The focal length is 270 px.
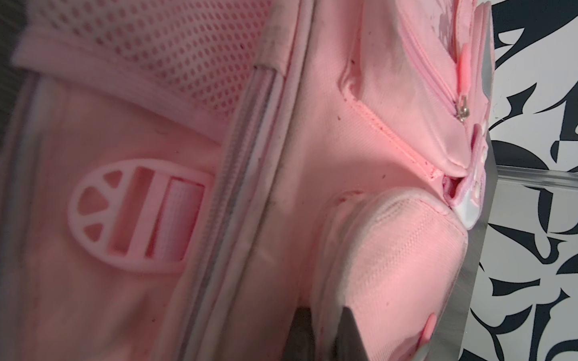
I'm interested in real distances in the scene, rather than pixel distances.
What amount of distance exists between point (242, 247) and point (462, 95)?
0.167m

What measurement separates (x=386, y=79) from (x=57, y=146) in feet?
0.316

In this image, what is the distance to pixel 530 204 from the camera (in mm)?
675

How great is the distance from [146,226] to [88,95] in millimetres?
36

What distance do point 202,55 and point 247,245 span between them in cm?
5.5

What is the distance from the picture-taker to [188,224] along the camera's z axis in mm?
91

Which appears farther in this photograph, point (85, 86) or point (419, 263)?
point (419, 263)

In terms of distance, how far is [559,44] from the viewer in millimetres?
389

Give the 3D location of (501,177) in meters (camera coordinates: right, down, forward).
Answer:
(0.642, -0.007, 0.743)

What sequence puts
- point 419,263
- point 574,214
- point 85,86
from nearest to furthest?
point 85,86 → point 419,263 → point 574,214

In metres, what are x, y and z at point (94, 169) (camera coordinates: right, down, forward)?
(-0.049, -0.003, 0.075)

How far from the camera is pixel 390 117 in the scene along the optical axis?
104 mm

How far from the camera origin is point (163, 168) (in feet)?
0.275

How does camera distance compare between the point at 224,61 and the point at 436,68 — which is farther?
the point at 436,68

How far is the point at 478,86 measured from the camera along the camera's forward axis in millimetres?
189

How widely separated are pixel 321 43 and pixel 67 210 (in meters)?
0.080

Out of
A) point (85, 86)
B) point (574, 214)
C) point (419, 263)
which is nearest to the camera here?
point (85, 86)

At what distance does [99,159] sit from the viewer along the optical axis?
0.076 m

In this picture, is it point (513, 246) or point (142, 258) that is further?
point (513, 246)

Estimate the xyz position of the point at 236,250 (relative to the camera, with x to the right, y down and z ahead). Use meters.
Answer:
(-0.014, 0.018, 0.078)

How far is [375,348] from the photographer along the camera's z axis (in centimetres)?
12.1

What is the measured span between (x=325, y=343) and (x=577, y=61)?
2.038 feet

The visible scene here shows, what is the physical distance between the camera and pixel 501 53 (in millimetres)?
445
